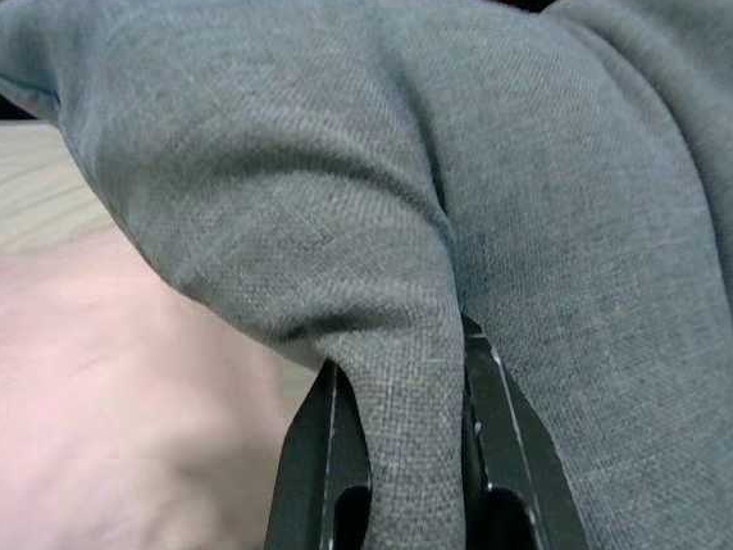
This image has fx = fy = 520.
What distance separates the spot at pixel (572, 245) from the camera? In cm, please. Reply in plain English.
The spot at pixel (572, 245) has a depth from the camera of 10.1 centimeters.
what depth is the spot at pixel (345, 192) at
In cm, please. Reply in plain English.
Looking through the camera, the spot at pixel (345, 192) is about 8.5 centimeters away.
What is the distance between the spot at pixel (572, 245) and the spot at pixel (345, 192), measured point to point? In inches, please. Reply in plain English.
The estimated distance from the spot at pixel (345, 192) to the spot at pixel (572, 245) is 1.9 inches.
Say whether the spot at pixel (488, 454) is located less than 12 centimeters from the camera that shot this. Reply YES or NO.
YES
